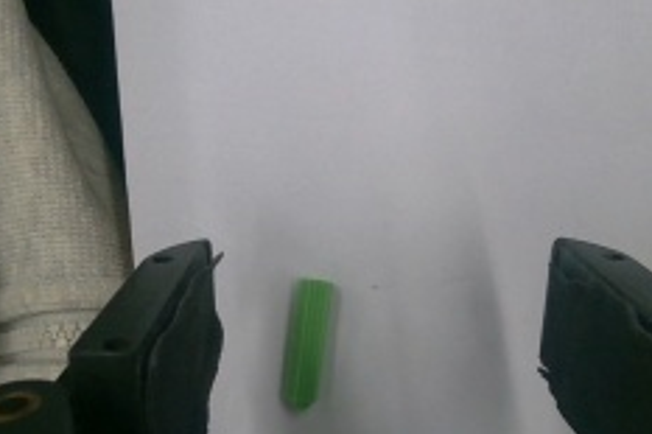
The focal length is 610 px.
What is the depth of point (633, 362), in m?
0.071
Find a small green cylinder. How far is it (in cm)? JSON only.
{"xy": [309, 343], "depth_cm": 12.0}
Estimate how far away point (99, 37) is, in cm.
20.7
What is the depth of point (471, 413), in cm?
12.1
